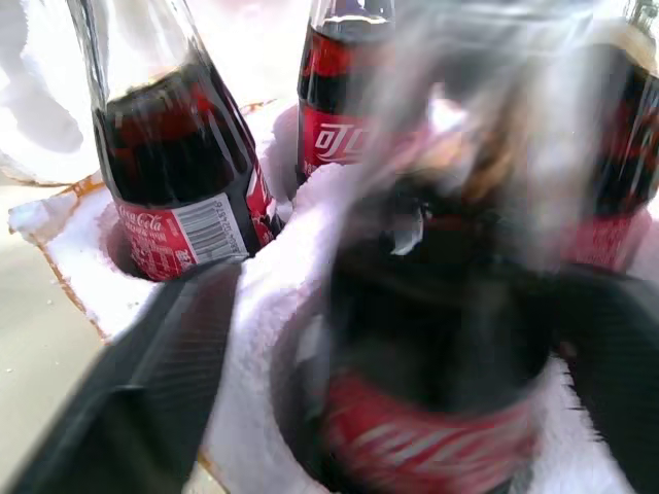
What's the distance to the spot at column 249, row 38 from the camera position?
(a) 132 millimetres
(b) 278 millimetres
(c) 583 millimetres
(b)

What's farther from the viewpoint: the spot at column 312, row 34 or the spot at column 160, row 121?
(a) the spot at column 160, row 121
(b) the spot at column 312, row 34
(b)

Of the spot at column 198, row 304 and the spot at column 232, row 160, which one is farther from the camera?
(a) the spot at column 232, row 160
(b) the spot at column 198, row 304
(a)

